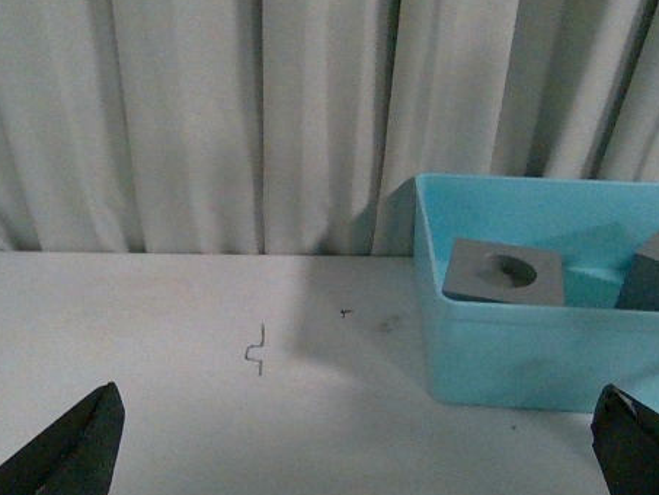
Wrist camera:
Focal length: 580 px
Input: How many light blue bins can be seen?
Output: Just one
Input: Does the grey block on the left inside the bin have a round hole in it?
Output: Yes, it has a round hole in its face.
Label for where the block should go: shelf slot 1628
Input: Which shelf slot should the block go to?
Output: The block should go to shelf slot 1628.
Input: Which one is closer up, the spot at column 136, row 366 or the box seen at column 556, row 339? Reply in plain English.
Output: The box seen at column 556, row 339, by the look of it.
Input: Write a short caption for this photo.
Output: A light blue bin holding dark grey blocks sits on a pale table in front of a curtain.
